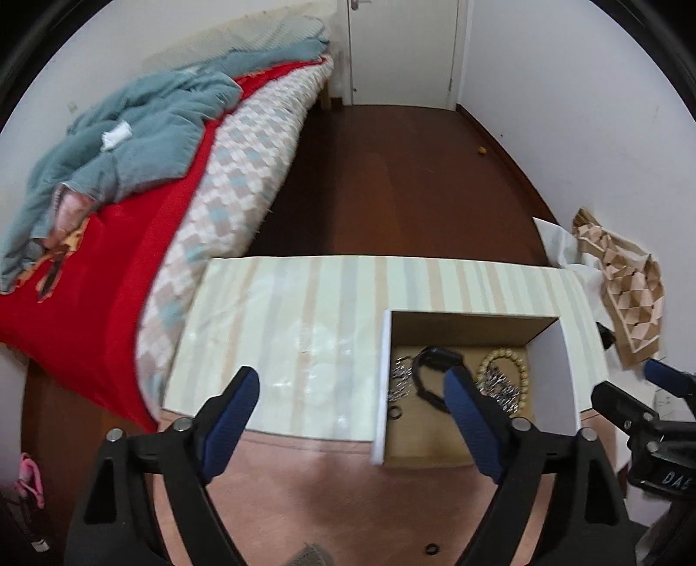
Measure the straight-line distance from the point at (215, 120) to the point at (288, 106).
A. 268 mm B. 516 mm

A.

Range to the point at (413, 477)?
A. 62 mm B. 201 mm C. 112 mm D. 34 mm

B.

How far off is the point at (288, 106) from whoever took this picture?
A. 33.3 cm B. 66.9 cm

B.

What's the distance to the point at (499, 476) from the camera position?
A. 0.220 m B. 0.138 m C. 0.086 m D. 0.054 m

D.

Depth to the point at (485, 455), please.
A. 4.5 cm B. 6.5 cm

B.

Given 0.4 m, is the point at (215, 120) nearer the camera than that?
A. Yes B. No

B.

